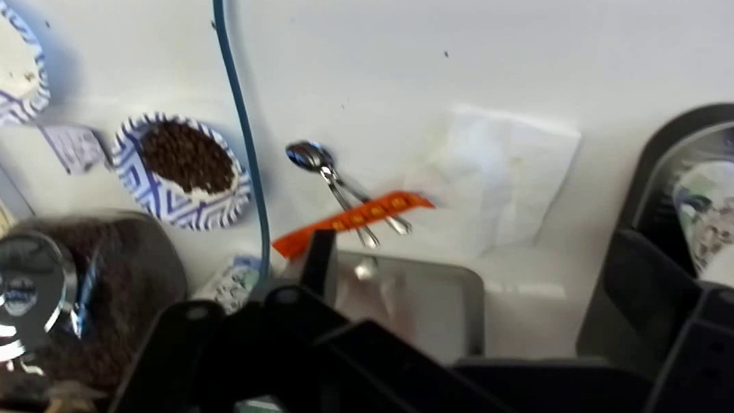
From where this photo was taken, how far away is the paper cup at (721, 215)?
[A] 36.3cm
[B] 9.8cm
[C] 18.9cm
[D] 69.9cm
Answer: [A]
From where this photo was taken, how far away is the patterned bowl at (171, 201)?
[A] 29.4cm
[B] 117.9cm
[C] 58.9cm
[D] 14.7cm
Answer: [C]
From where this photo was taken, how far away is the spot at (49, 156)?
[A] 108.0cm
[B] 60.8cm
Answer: [B]
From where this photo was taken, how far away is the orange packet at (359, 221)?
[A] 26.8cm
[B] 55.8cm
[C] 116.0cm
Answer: [B]
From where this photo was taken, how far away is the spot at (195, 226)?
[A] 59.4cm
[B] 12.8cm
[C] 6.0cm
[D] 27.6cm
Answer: [A]
